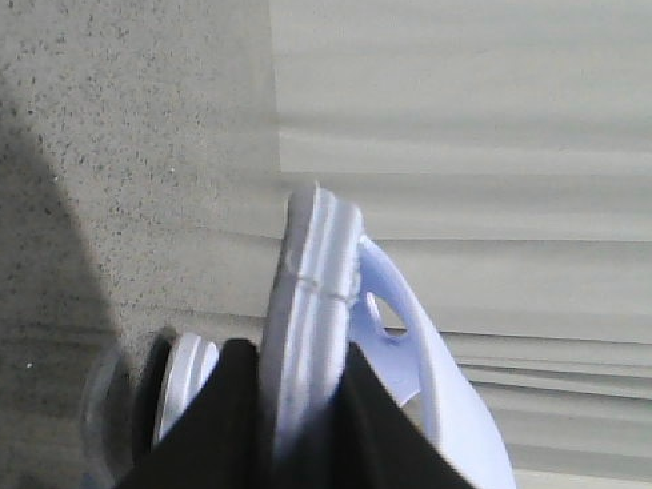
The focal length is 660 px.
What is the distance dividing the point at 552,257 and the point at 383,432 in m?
0.85

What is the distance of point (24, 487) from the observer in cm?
22.4

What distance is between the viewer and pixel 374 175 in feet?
2.60

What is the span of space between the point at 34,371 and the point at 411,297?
0.13 metres

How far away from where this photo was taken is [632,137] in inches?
28.85

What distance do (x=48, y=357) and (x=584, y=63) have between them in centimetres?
60.5

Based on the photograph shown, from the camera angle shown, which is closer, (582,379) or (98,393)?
(98,393)

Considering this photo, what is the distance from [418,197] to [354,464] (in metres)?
0.74

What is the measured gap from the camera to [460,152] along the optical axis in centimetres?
75.7

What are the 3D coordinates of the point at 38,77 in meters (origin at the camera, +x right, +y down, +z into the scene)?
(-0.093, -0.054, 0.206)

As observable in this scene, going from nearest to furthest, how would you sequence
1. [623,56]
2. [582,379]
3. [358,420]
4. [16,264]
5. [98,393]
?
[358,420] → [16,264] → [98,393] → [623,56] → [582,379]

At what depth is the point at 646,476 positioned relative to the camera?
4.282 feet

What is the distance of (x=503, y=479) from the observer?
0.17 metres

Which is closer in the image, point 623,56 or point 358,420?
point 358,420

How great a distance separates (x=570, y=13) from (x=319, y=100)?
0.26 m

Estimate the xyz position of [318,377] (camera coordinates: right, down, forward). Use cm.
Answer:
(-0.1, 1.9, 9.5)

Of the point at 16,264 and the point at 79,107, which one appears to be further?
the point at 79,107

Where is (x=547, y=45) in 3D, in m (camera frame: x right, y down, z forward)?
(0.219, -0.197, 0.655)

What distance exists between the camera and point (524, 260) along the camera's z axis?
893 mm

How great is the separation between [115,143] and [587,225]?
69.5cm

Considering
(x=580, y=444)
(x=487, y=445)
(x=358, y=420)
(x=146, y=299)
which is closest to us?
(x=358, y=420)

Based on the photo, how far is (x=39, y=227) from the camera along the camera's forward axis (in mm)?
216

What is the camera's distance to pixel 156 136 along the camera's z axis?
1.066ft
